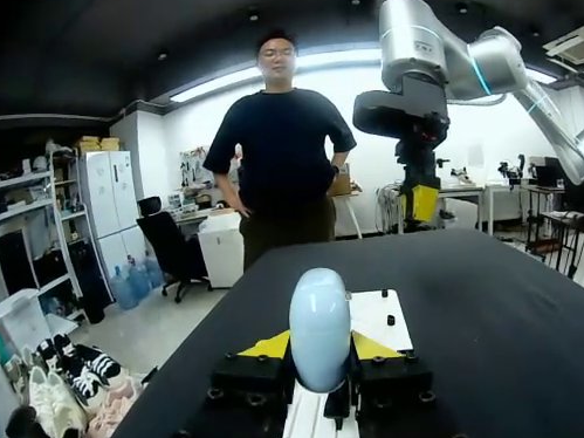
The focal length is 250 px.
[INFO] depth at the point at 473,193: 1984 millimeters.
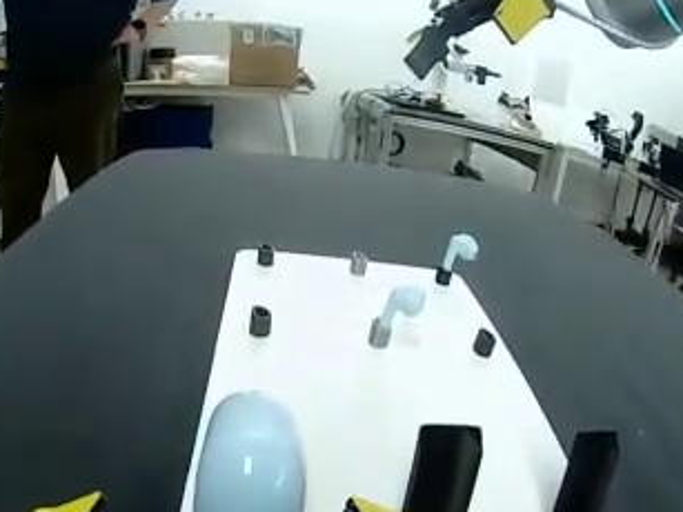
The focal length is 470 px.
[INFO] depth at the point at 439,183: 650 millimeters.
